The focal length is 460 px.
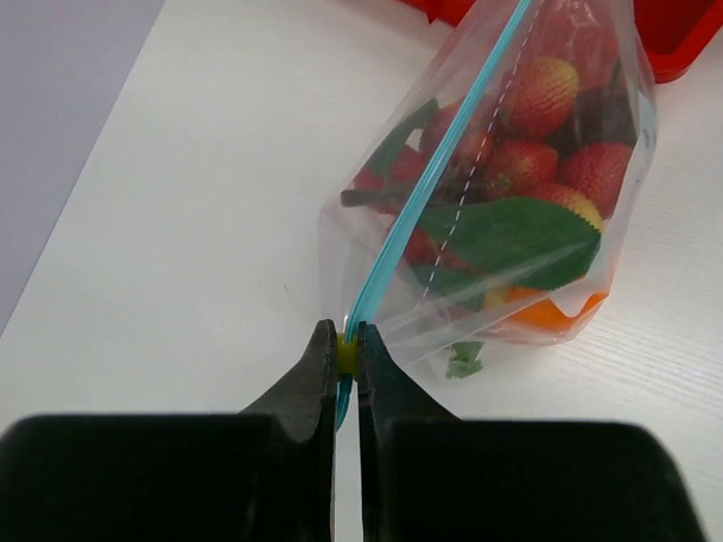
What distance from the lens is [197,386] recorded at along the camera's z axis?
1.406 feet

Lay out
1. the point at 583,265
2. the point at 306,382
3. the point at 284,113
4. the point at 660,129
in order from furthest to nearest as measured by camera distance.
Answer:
the point at 284,113 > the point at 660,129 > the point at 583,265 > the point at 306,382

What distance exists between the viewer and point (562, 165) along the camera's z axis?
0.690 feet

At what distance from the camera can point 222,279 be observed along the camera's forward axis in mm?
448

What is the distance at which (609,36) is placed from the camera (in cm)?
22.5

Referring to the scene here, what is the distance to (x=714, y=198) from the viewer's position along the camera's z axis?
34.7 centimetres

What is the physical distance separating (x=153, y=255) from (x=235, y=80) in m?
0.209

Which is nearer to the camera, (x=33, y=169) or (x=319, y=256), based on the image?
(x=319, y=256)

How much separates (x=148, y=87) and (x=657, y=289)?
1.821 feet

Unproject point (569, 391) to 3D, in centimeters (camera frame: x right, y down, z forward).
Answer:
(15.5, 9.0, 34.2)

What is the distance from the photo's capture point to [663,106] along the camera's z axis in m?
0.373

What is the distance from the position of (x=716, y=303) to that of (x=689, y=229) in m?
0.057

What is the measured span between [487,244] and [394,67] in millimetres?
313

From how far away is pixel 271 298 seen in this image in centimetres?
42.9

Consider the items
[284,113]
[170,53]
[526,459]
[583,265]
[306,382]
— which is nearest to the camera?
[526,459]

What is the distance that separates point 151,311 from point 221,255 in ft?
0.304

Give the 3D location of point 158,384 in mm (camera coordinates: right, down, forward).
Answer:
(-195, 110, 440)

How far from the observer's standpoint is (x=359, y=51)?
468mm

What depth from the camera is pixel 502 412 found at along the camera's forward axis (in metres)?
0.351

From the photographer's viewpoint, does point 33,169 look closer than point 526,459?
No

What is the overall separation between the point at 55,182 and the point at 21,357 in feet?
0.642

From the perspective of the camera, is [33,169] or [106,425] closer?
[106,425]

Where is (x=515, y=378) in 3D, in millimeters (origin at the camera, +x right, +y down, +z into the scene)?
(119, 83, 354)
